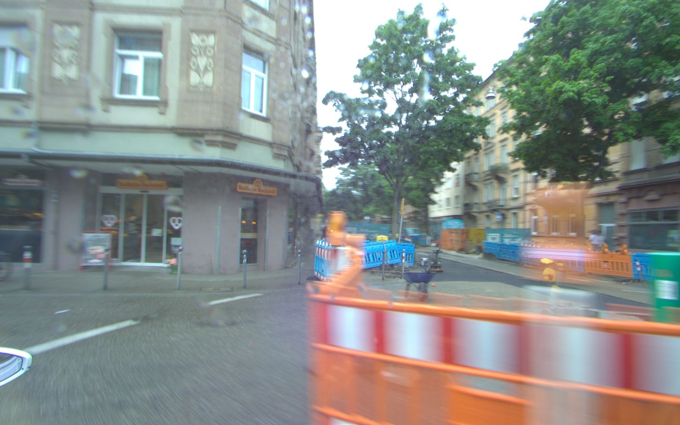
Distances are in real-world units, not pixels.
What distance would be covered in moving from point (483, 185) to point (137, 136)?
38.1 metres

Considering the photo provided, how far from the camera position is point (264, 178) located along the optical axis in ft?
37.5

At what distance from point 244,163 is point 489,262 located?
1669 centimetres

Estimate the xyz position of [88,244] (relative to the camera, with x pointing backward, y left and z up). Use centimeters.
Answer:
(-1003, 722, -90)

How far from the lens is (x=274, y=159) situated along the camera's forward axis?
12254 mm

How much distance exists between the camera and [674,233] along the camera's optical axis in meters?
18.4

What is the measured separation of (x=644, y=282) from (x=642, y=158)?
1112 cm

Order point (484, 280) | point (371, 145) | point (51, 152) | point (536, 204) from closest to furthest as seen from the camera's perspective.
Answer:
point (51, 152) < point (484, 280) < point (371, 145) < point (536, 204)

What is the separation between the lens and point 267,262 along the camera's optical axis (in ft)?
38.7

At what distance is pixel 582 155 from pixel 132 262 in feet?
65.9

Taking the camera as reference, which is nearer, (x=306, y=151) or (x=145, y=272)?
(x=145, y=272)

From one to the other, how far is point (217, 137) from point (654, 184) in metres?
23.0

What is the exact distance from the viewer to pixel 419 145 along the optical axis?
19793 millimetres

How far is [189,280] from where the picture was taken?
9.32 metres

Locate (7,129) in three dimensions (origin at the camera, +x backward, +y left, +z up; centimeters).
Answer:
(-1046, 988, 235)

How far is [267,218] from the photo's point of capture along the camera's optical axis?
38.9ft

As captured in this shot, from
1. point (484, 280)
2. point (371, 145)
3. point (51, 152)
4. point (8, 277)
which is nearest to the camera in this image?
point (8, 277)

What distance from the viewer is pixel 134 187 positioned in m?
11.0

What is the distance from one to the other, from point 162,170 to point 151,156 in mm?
573

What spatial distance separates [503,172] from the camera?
35.4 meters

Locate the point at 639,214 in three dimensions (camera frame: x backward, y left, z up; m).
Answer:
(-21.22, -18.23, -0.16)

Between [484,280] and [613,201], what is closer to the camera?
[484,280]
